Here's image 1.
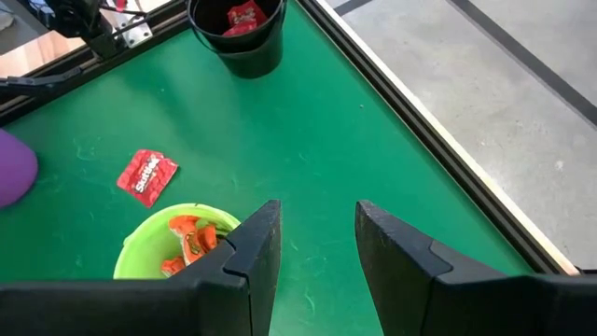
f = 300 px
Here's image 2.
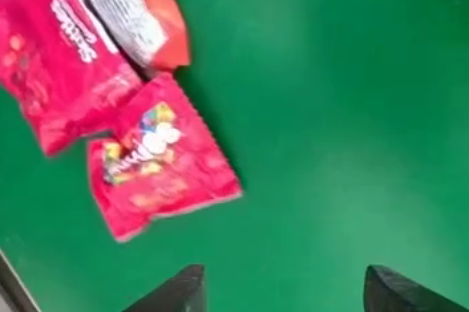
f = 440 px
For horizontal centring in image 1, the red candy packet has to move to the right.
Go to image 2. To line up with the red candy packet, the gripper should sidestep left.
